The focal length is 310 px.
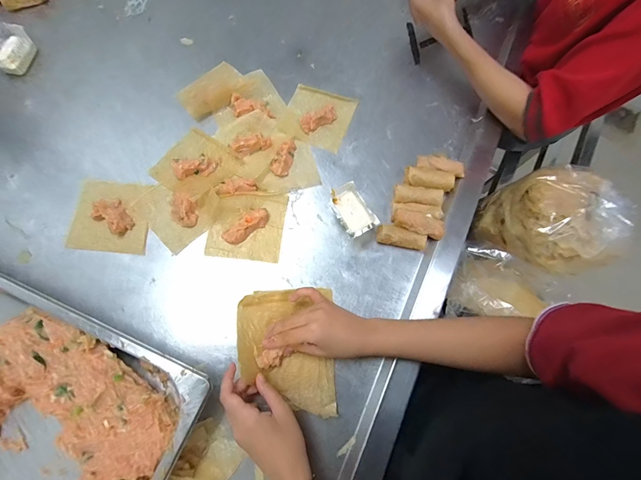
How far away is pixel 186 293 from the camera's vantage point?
0.456m

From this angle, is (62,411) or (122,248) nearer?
(62,411)

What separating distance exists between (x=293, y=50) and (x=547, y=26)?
44.6cm

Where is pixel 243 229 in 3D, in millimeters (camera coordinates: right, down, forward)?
(-118, -17, 476)

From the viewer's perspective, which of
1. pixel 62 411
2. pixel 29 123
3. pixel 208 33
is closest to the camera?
pixel 62 411

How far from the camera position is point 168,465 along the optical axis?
1.121 ft

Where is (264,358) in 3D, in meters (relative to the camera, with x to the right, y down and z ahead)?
(-0.074, 0.157, 0.412)

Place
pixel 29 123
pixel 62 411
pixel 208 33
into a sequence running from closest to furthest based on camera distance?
pixel 62 411, pixel 29 123, pixel 208 33

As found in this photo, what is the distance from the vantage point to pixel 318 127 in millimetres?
544

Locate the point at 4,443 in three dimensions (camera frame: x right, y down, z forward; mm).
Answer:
(-392, 253, 386)

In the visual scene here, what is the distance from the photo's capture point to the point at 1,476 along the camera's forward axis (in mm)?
380

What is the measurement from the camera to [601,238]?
0.455 meters

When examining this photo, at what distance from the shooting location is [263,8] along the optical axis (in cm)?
62.4

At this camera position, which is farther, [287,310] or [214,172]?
[214,172]

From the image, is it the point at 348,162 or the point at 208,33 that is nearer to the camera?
the point at 348,162

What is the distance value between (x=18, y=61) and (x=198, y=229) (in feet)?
1.430

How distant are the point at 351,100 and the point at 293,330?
416mm

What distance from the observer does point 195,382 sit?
36.3 centimetres

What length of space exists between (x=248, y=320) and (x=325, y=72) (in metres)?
0.467

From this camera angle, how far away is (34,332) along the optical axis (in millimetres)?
390

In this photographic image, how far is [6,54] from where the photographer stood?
51.4 cm

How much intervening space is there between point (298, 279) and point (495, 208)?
1.307 ft

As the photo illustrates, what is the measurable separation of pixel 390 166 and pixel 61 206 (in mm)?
534
